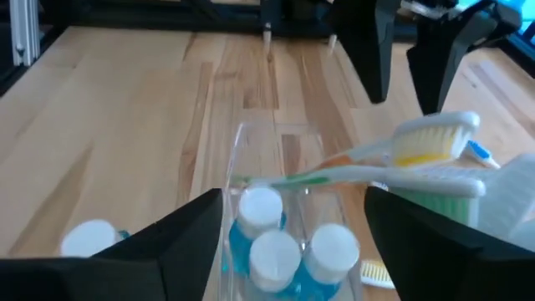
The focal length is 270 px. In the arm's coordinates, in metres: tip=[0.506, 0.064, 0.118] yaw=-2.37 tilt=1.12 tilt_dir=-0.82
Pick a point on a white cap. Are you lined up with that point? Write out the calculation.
White cap: at (276, 254)
Where the gripper would land if lowered straight down: (281, 290)
Gap right in the picture: about -0.008 m
Gap up in the picture: about -0.014 m (measured parallel to the ground, though from here the point appears above the landing spot)
Picture right, in the arm's axes = (cos(yaw), sin(yaw)) = (cos(-2.37), sin(-2.37)) = (-0.717, -0.697)
Picture up, in the arm's axes = (-sin(yaw), cos(yaw)) = (0.697, -0.717)
Move = gap right * picture right + gap up * picture up = -0.008 * (-0.717, -0.697) + (-0.014) * (0.697, -0.717) = (-0.004, 0.016) m
New position = tip + move = (0.506, 0.064) + (-0.004, 0.016) = (0.502, 0.080) m
Length of the move = sqrt((-0.004)^2 + 0.016^2) = 0.016 m
Lined up (within 0.02 m)? 0.016 < 0.02, so yes
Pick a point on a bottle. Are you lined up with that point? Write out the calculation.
Bottle: at (259, 217)
Where the gripper would land if lowered straight down: (281, 290)
Gap right in the picture: about -0.016 m
Gap up in the picture: about 0.004 m
Picture right, in the arm's axes = (cos(yaw), sin(yaw)) = (cos(-2.37), sin(-2.37)) = (-0.717, -0.697)
Picture up, in the arm's axes = (-sin(yaw), cos(yaw)) = (0.697, -0.717)
Move = gap right * picture right + gap up * picture up = -0.016 * (-0.717, -0.697) + 0.004 * (0.697, -0.717) = (0.014, 0.008) m
New position = tip + move = (0.506, 0.064) + (0.014, 0.008) = (0.520, 0.072) m
Length of the move = sqrt(0.014^2 + 0.008^2) = 0.016 m
Lined up (within 0.02 m)? 0.016 < 0.02, so yes
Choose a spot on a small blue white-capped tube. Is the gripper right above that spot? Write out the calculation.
Small blue white-capped tube: at (476, 151)
Where the gripper would land if lowered straight down: (281, 290)
Gap right in the picture: about 0.218 m
Gap up in the picture: about 0.141 m
Picture right, in the arm's axes = (cos(yaw), sin(yaw)) = (cos(-2.37), sin(-2.37)) = (-0.717, -0.697)
Picture up, in the arm's axes = (-sin(yaw), cos(yaw)) = (0.697, -0.717)
Move = gap right * picture right + gap up * picture up = 0.218 * (-0.717, -0.697) + 0.141 * (0.697, -0.717) = (-0.058, -0.253) m
New position = tip + move = (0.506, 0.064) + (-0.058, -0.253) = (0.448, -0.189) m
Length of the move = sqrt((-0.058)^2 + (-0.253)^2) = 0.260 m
Lined up (within 0.02 m)? 0.260 >= 0.02, so no
